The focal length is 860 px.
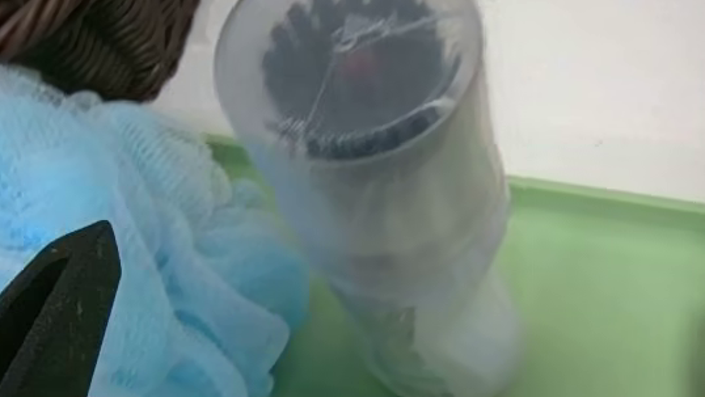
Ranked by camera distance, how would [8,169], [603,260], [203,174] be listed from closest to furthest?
[8,169], [203,174], [603,260]

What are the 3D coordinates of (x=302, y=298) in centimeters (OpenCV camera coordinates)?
(-1.3, 2.6, 22.3)

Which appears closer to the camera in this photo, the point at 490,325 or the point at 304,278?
the point at 490,325

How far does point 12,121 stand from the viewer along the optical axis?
0.185 metres

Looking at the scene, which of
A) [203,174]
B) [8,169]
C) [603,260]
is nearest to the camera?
[8,169]

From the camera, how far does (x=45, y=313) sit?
104 millimetres

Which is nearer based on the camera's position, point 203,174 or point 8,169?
point 8,169

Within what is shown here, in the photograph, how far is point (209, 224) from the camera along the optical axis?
212 mm

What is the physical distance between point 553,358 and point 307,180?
158mm

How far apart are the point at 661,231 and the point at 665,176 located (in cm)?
2.0

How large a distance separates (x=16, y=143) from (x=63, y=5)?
0.048 meters

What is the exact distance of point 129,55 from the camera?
28.3 centimetres

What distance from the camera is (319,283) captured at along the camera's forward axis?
0.900 feet

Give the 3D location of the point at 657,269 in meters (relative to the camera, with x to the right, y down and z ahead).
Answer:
(0.092, 0.022, 0.257)

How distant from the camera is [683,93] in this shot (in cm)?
27.9

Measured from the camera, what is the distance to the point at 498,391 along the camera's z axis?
0.238m

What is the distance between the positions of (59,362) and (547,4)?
0.798 feet

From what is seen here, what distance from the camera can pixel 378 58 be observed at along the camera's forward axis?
118 millimetres

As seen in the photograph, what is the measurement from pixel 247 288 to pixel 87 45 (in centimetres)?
10.1

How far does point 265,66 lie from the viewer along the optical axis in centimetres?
12.1

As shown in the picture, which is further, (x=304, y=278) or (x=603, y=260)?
(x=603, y=260)

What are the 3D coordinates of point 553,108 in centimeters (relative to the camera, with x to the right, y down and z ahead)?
(6.7, -2.9, 28.7)

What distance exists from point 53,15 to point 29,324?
12.9 cm
